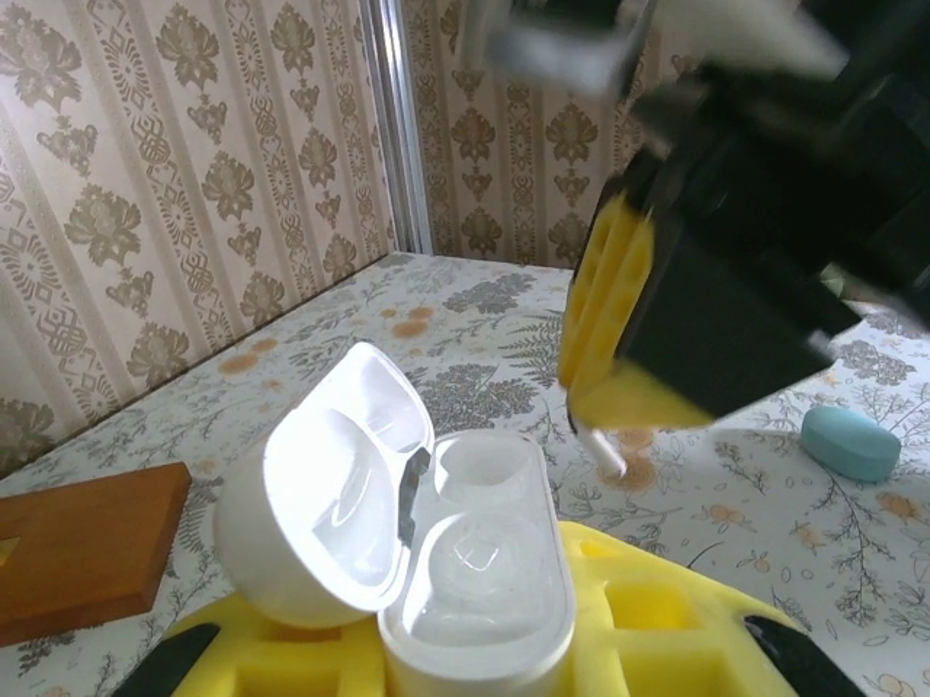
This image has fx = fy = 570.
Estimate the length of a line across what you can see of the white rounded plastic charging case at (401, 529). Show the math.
Physical span ~ 3.7 cm
Edge pixels: (258, 444), (572, 630)
Span in pixels = sqrt((572 - 258)**2 + (630 - 444)**2) = 365 px
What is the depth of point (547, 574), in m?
0.07
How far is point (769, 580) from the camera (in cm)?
31.0
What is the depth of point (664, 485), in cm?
38.1
